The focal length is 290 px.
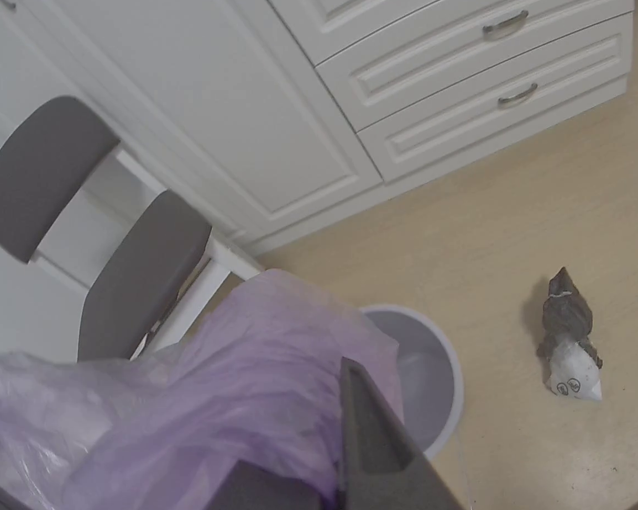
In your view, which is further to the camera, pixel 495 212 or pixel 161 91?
pixel 495 212

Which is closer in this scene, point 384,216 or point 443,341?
point 443,341

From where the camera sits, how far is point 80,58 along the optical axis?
41.2cm

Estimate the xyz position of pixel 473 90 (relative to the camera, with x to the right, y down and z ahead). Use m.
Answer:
(0.346, -0.357, 0.521)

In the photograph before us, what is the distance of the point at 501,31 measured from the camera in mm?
405

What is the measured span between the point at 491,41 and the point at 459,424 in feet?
2.450

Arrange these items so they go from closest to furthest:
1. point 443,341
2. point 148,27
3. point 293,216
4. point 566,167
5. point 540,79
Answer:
point 443,341 < point 148,27 < point 540,79 < point 566,167 < point 293,216

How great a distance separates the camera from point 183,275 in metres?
0.394

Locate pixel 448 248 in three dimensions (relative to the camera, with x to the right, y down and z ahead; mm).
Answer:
(306, -11, 645)

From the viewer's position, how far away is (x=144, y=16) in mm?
373

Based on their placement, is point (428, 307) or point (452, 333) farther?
point (428, 307)

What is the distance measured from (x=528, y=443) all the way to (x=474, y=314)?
26.5cm

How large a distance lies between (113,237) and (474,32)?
133.9 cm

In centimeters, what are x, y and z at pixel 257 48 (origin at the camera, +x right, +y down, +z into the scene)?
(-12.0, -38.8, 45.2)

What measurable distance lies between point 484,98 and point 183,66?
0.662 m

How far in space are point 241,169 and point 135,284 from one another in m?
0.390

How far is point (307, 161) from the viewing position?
68.6cm

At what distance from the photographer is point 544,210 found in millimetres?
540

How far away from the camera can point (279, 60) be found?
1.562ft

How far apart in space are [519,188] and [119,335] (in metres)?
0.868

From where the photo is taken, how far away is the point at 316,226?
893 millimetres

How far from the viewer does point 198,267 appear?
44.9cm

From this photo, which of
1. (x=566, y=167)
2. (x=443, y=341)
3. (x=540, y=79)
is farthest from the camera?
(x=566, y=167)
